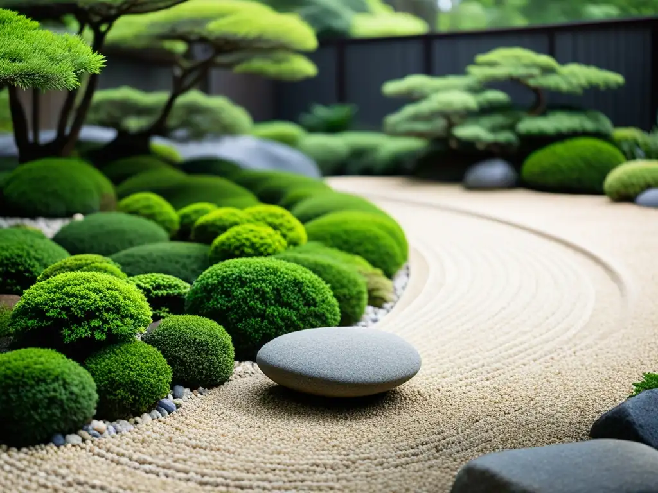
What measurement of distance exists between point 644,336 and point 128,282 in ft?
10.4

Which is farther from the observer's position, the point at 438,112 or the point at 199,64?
the point at 438,112

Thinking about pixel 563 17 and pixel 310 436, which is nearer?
pixel 310 436

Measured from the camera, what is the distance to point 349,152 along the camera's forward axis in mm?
15133

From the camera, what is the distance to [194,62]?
11266mm

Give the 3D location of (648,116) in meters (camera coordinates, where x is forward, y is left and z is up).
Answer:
(12.94, -5.26, 2.14)

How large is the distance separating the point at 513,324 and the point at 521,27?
33.2ft

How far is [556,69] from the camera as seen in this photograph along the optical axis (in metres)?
12.3

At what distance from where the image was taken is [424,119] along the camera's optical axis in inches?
513

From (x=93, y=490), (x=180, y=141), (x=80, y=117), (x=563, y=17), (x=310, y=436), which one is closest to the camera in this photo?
(x=93, y=490)

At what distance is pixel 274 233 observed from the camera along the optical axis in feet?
18.2

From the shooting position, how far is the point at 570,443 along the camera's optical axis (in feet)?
8.67

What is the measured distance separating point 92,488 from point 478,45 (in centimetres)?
1337

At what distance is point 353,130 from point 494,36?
3610mm

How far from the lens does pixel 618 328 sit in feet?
16.5

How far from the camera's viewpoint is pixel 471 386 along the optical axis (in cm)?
399

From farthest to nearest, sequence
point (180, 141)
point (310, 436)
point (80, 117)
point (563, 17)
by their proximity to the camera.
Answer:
point (563, 17) > point (180, 141) > point (80, 117) > point (310, 436)

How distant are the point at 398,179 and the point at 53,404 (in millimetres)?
11202

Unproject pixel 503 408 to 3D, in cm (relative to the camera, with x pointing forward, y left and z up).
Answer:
(365, -81, -75)

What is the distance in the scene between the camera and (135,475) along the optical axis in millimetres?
2877

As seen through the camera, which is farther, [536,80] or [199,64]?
[536,80]

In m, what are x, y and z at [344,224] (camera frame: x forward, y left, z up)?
(6.48, -0.12, 0.18)

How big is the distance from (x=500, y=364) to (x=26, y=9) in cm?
619
